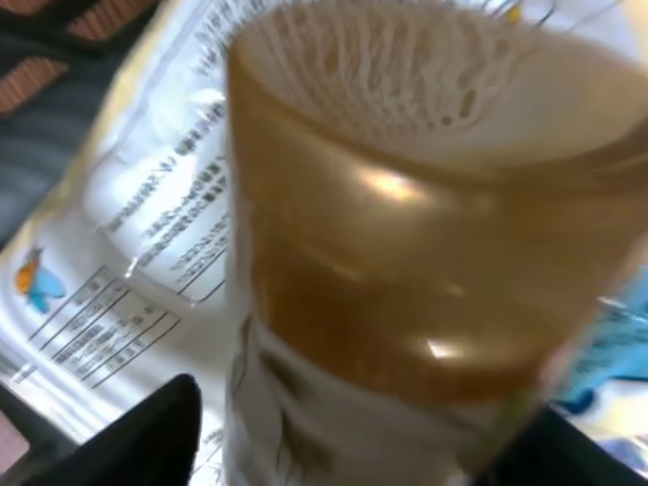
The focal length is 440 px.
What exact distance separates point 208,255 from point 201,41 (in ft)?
0.124

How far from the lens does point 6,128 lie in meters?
0.132

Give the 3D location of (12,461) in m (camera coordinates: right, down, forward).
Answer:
(-0.112, 0.079, 0.159)

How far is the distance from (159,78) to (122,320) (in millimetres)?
54

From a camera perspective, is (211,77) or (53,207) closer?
(211,77)

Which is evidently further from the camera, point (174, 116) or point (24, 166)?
point (24, 166)

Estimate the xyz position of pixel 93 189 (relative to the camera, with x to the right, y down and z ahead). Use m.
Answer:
(-0.045, -0.010, 0.086)

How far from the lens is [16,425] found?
0.163m

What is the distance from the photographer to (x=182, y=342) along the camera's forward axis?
0.098 meters

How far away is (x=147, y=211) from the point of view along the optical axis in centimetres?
8.3

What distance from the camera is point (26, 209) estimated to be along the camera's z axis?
0.508 ft

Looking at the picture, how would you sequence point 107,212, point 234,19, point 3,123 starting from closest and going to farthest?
point 234,19, point 107,212, point 3,123

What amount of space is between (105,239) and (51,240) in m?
0.016

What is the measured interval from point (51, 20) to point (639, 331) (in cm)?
13.4

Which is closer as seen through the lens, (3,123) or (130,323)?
(130,323)

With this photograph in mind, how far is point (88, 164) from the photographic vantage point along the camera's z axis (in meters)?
0.087

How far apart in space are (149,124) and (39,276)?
0.161ft

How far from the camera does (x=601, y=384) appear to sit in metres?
0.076

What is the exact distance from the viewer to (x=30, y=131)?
0.140m

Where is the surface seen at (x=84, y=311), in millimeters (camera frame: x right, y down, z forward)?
(-54, 15, 99)

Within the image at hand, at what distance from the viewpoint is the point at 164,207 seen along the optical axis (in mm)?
82

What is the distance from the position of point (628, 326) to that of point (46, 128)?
0.538 feet

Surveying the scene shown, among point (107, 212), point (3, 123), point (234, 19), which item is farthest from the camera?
point (3, 123)
